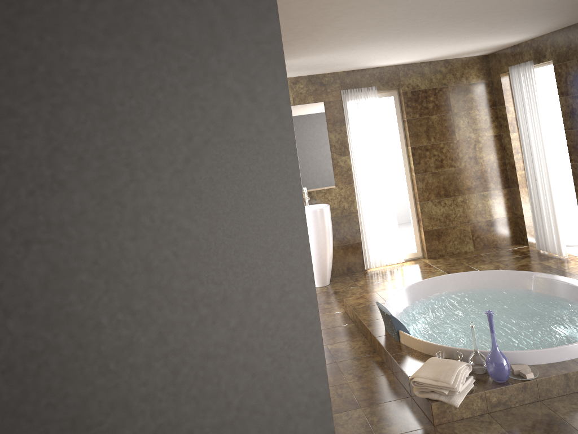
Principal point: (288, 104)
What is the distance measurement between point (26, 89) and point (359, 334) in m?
3.39

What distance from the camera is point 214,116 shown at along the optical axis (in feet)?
7.08

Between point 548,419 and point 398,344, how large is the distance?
1.10m

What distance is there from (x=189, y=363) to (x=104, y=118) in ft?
3.59

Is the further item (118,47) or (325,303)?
(325,303)

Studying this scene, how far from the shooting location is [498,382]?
2.92 metres

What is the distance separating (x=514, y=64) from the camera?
5989mm

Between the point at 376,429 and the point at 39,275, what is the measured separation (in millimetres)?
2104

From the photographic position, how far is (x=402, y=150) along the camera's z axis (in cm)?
635

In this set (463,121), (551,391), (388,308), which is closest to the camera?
(551,391)

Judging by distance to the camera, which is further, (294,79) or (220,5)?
(294,79)

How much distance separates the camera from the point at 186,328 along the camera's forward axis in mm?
2062

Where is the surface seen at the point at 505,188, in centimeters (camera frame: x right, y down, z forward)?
(284, 110, 639)

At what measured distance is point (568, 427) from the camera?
2.62m

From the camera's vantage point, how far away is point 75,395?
1.98 m

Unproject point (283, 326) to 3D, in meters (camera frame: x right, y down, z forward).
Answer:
(-0.02, 0.96, 2.12)

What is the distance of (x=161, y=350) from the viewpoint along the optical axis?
6.69ft

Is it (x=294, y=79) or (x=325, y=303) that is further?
(x=294, y=79)

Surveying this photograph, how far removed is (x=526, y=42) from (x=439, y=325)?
344cm

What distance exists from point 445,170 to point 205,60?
4.88 meters

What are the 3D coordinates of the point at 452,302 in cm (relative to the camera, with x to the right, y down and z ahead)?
(148, 178, 440)

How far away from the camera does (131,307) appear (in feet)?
6.69

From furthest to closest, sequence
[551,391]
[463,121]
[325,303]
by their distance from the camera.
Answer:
[463,121], [325,303], [551,391]
